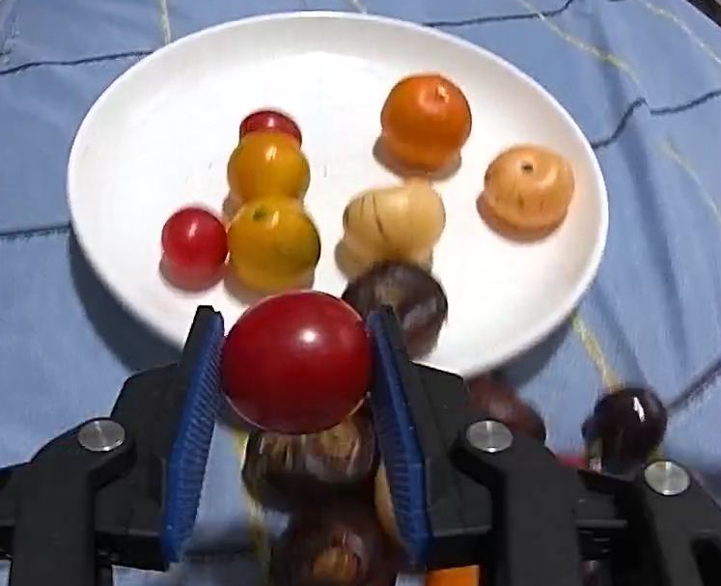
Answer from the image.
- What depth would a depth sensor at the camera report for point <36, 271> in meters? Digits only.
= 0.247
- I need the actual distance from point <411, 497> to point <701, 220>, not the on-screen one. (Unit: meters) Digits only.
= 0.309
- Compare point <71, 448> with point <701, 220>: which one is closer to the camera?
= point <71, 448>
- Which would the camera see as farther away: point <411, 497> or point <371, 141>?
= point <371, 141>
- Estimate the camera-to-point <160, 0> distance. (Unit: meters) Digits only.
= 0.423
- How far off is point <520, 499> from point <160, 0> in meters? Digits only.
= 0.474
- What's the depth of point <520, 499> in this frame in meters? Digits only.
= 0.075
